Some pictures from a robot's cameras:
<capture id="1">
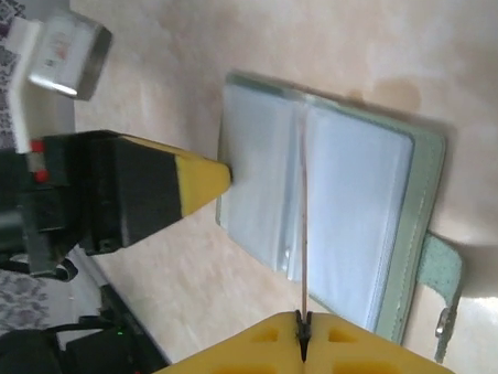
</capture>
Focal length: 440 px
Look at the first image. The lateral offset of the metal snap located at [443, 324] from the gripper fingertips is six centimetres to the right.
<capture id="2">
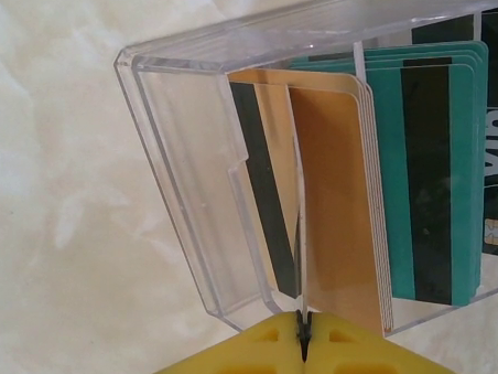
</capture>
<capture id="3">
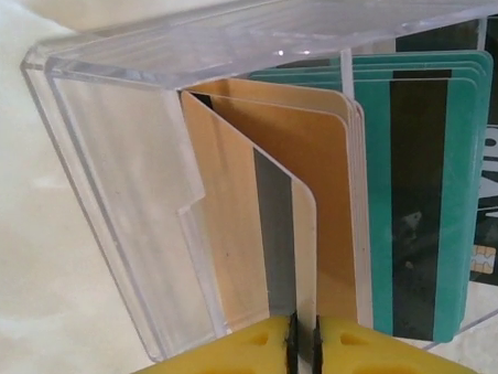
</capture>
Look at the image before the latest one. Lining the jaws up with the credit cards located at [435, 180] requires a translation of four centimetres to the right and two centimetres up.
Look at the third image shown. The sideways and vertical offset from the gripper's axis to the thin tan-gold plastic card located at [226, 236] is two centimetres to the left and one centimetre up.
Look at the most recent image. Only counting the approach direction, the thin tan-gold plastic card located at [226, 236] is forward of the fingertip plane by two centimetres.
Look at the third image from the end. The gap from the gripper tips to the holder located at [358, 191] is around eleven centimetres.
